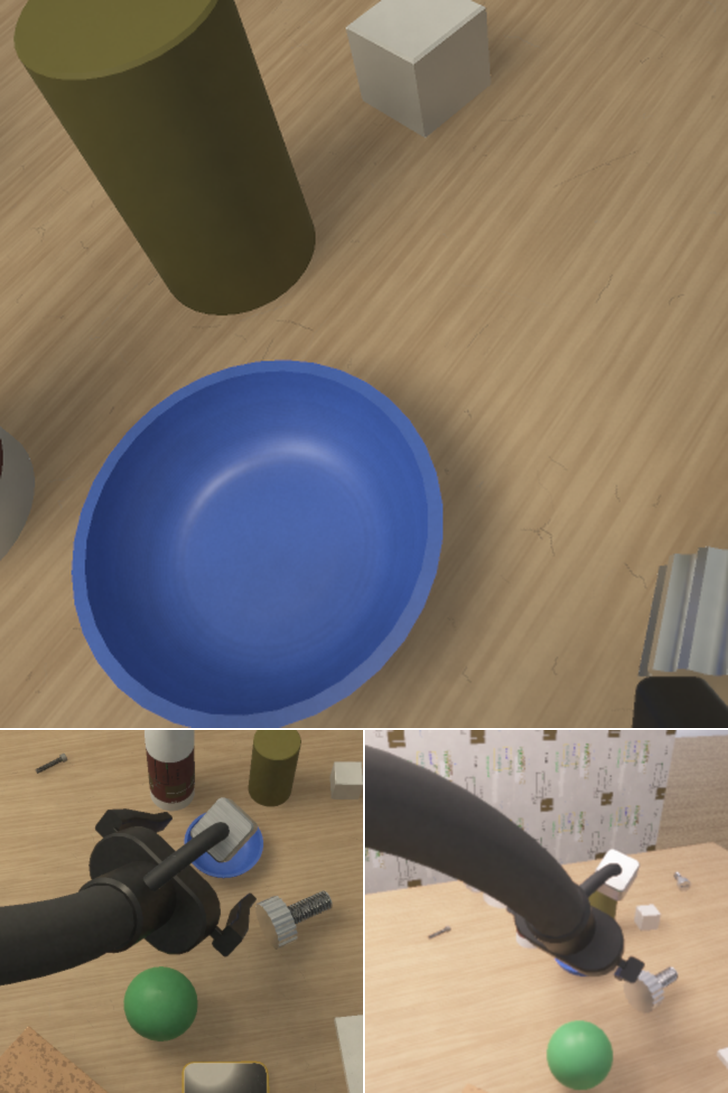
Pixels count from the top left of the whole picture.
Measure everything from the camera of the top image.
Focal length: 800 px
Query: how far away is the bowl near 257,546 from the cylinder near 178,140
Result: 0.092 metres.
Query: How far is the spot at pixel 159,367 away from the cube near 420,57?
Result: 0.112 metres.
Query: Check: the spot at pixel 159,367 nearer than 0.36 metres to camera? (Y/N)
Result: Y.
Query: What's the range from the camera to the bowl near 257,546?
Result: 0.182 metres.
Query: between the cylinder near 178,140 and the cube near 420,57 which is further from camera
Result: The cube.
